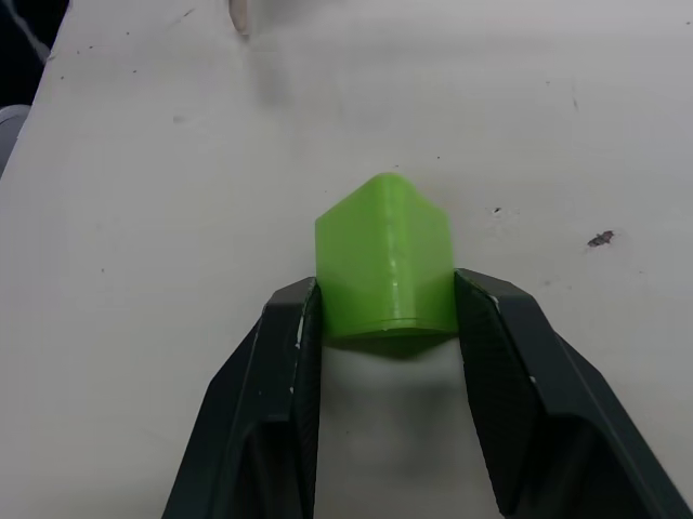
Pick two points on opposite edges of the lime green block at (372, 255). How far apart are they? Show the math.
Real size ≈ 3.0 cm
Endpoints: (317, 258), (451, 251)
Size in the image = √((451 - 317)² + (258 - 251)²) = 134 px
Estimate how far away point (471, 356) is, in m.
0.082
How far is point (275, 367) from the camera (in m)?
0.065
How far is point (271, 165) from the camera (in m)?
0.121
